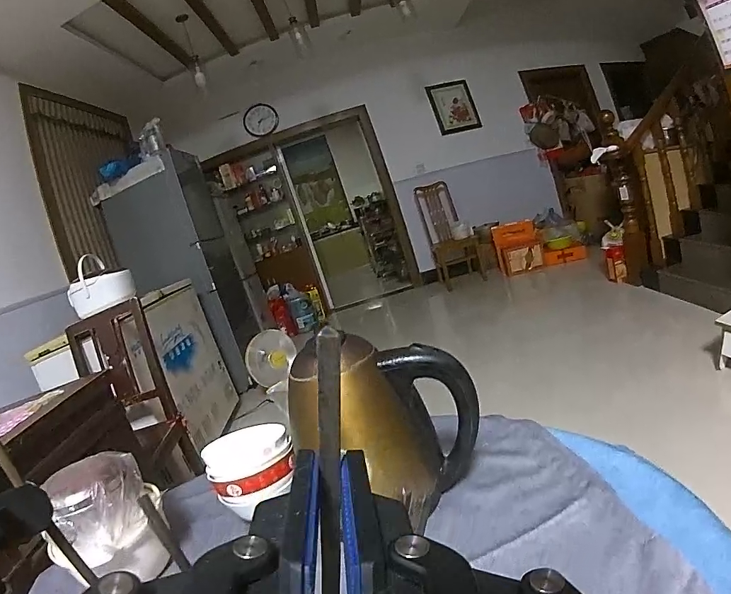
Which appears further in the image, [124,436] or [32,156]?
[32,156]

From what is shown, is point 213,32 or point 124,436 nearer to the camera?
point 124,436

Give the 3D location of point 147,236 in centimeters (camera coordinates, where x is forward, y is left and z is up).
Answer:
(269.8, 147.3, 44.7)

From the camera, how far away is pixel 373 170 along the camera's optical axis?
15.730ft

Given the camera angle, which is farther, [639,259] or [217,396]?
[639,259]

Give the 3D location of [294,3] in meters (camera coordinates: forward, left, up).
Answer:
(2.975, 0.514, 2.453)

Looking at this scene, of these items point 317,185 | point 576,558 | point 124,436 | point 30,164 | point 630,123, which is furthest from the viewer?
point 317,185

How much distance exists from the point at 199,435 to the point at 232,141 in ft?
11.219

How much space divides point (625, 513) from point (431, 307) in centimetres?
338.3

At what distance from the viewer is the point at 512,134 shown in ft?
14.446

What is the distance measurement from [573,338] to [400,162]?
2.885 m

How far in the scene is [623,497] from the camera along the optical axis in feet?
1.165

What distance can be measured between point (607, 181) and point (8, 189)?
5.010 m

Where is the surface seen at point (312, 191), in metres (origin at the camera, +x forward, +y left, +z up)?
(4.864, 0.588, 1.217)

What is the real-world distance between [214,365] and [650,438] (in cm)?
229.5

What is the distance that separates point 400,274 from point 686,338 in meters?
3.500

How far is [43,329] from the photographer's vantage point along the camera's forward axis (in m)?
1.812

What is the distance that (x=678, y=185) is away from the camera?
243.6cm

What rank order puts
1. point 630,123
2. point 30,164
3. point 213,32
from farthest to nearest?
point 213,32 → point 630,123 → point 30,164

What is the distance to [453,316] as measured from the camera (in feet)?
10.812

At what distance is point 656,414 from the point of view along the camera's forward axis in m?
1.314

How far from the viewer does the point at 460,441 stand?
45.0 cm

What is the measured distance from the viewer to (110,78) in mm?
2788
